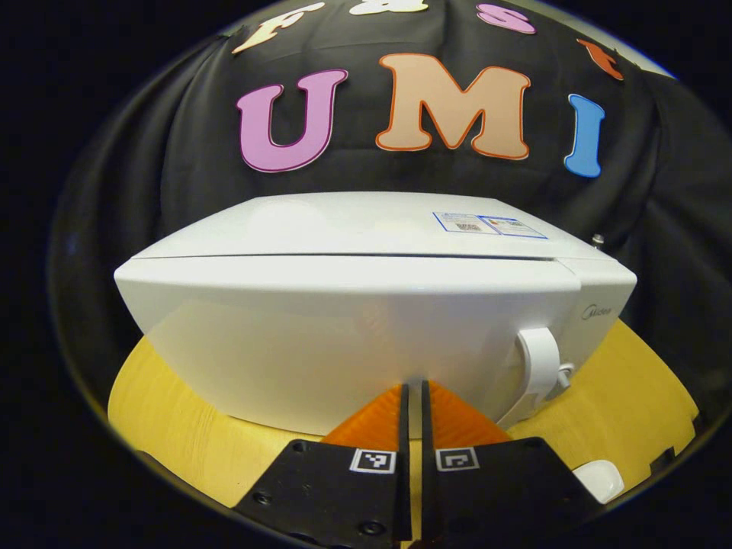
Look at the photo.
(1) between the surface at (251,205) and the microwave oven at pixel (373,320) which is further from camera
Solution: surface at (251,205)
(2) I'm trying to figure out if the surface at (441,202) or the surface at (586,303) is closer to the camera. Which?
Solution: surface at (586,303)
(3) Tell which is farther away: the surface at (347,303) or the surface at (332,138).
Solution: surface at (332,138)
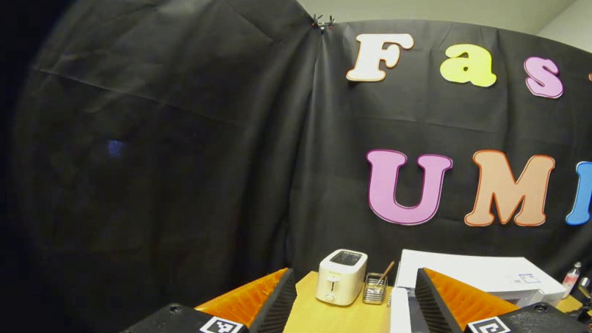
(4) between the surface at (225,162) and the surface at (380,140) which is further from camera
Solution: surface at (380,140)
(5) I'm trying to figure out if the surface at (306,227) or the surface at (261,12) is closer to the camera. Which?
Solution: surface at (261,12)
